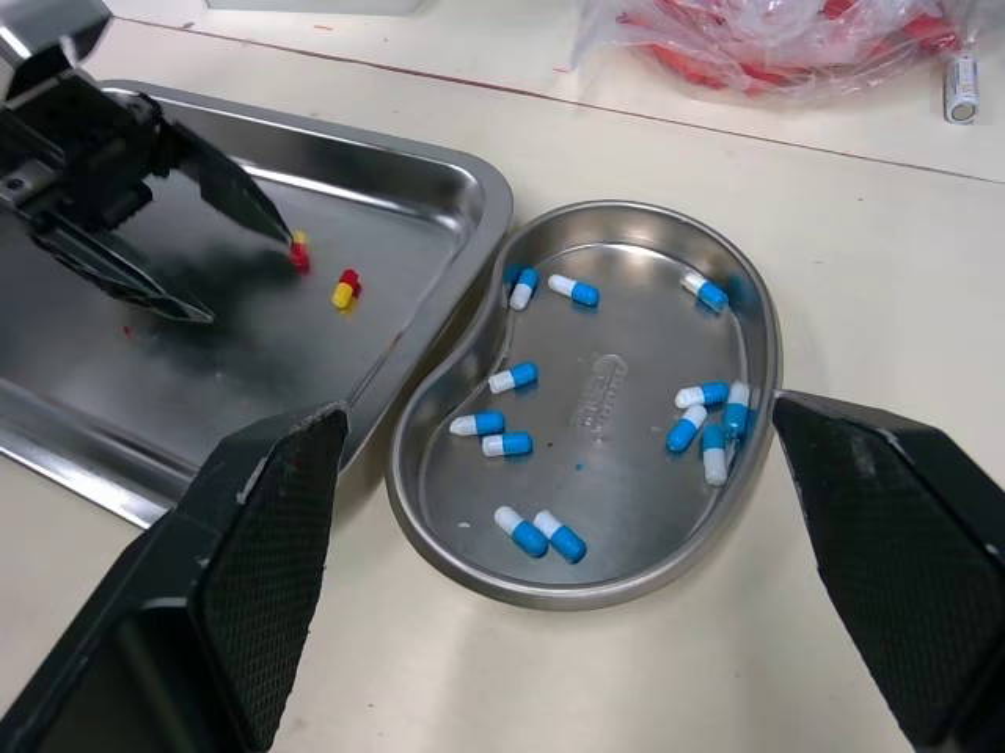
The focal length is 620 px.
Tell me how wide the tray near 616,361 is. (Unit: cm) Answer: around 11.2cm
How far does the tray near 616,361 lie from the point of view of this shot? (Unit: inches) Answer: around 9.6in
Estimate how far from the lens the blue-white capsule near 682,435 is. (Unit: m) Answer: around 0.214m
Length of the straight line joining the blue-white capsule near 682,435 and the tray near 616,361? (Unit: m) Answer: around 0.043m
